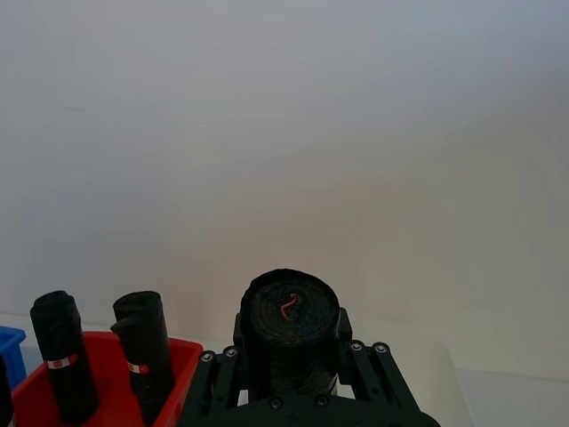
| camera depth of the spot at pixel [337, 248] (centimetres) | 47 |
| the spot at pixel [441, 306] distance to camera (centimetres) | 48 |
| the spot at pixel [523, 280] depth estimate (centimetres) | 45 |
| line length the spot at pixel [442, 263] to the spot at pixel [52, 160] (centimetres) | 56 |
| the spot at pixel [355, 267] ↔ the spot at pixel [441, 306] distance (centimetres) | 13 |
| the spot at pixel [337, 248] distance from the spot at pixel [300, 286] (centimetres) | 33 |
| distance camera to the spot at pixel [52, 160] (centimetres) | 50 |
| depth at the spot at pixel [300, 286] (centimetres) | 15 |
